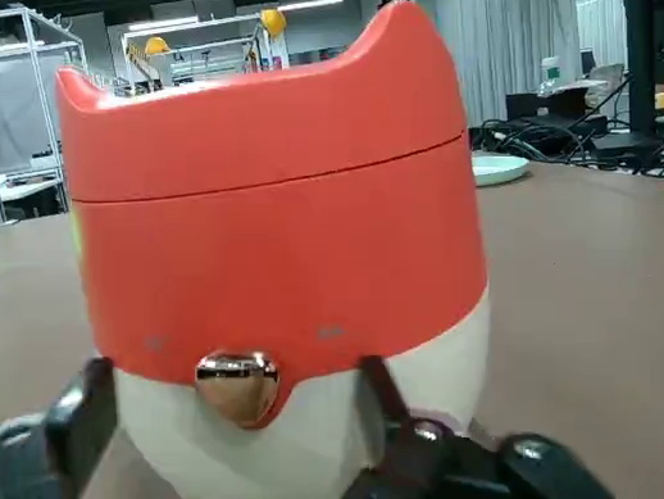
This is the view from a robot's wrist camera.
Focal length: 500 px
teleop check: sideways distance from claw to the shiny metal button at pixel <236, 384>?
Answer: For the fingers to line up with the shiny metal button at pixel <236, 384>, the hand should shift 0.1 centimetres to the left.
